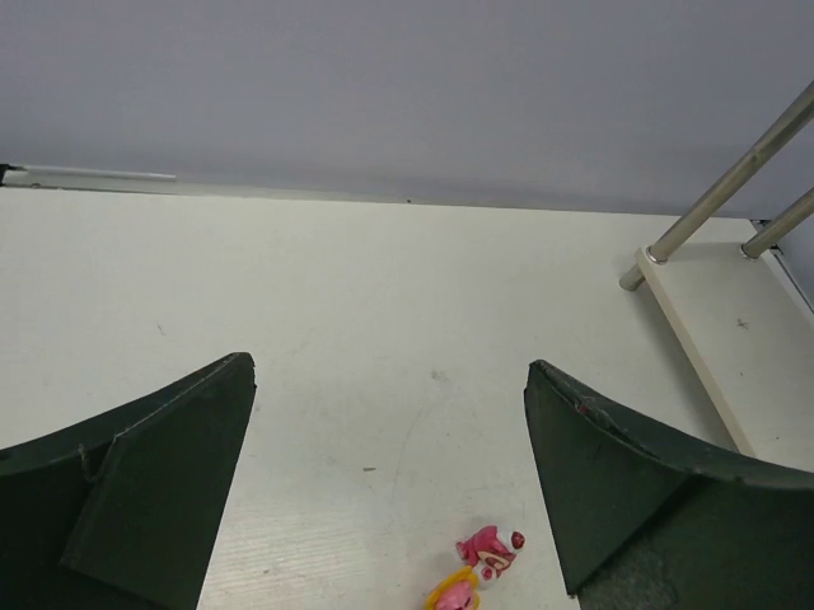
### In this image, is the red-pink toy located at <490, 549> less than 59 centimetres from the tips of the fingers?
yes

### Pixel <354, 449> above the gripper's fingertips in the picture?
no

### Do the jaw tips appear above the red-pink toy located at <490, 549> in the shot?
yes

